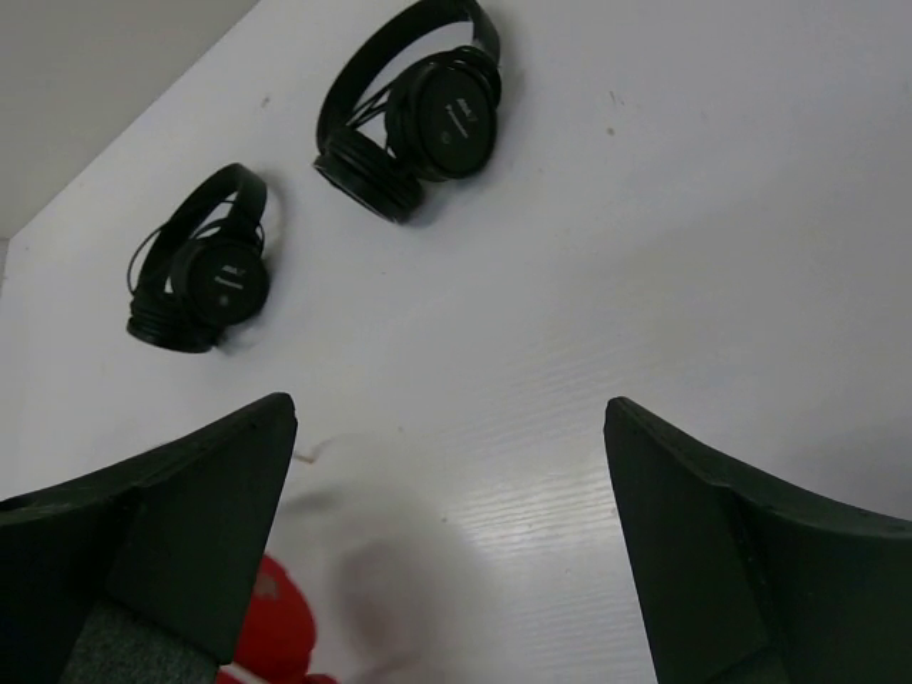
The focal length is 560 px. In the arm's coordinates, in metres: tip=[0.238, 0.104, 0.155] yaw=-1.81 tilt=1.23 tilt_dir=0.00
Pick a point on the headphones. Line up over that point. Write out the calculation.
Headphones: pixel (438, 110)
Spot straight below the gripper: (633, 451)
Offset right in the image ~ -0.080 m
Offset up in the image ~ 0.193 m
Image right, in the arm's axes = (cos(yaw), sin(yaw)) = (cos(-1.81), sin(-1.81)) = (-0.237, -0.972)
Image up, in the arm's axes = (-sin(yaw), cos(yaw)) = (0.972, -0.237)
Move = offset right * image right + offset up * image up = -0.080 * (-0.237, -0.972) + 0.193 * (0.972, -0.237) = (0.207, 0.032) m
Target = tip + move = (0.238, 0.104) + (0.207, 0.032) = (0.445, 0.136) m
Distance to move = sqrt(0.207**2 + 0.032**2) = 0.209 m
Lined up to begin with (within 0.02 m)? 0.209 >= 0.02, so no
